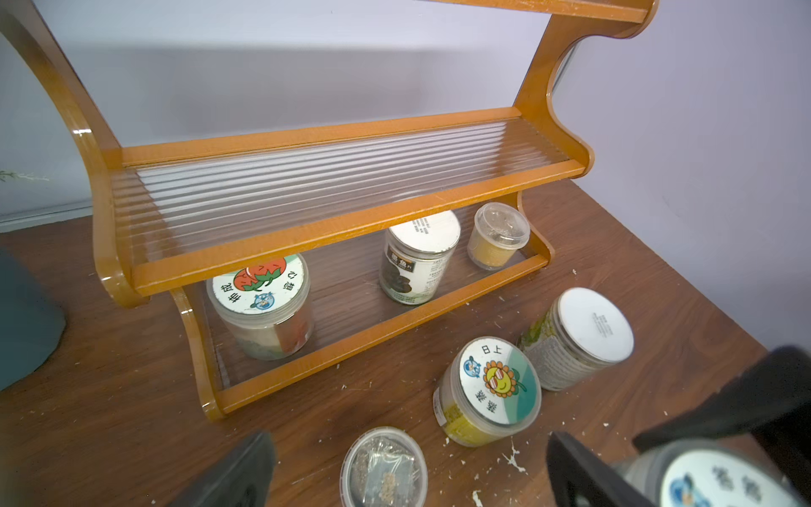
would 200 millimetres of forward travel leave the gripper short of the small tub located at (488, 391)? no
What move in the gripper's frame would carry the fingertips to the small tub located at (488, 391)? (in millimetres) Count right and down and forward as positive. +74, +116, +122
